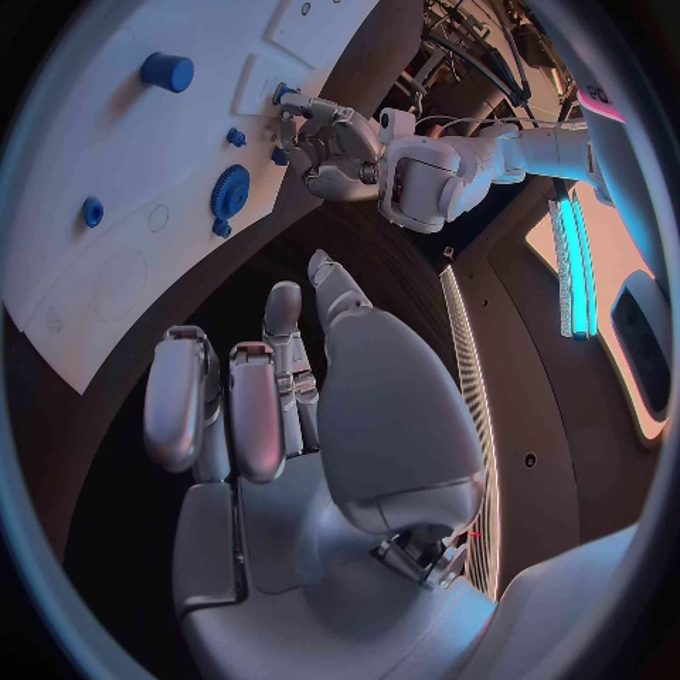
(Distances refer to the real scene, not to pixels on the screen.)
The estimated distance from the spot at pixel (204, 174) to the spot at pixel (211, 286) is 0.20 m.
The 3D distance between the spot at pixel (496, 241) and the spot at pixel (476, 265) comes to 0.42 m.
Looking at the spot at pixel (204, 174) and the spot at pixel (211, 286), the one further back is the spot at pixel (211, 286).
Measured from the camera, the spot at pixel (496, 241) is 1.86 m away.
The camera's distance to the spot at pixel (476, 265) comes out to 2.03 m.
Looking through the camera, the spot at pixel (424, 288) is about 1.95 m away.
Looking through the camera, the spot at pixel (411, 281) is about 1.78 m away.
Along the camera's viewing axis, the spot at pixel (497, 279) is 1.64 m out.
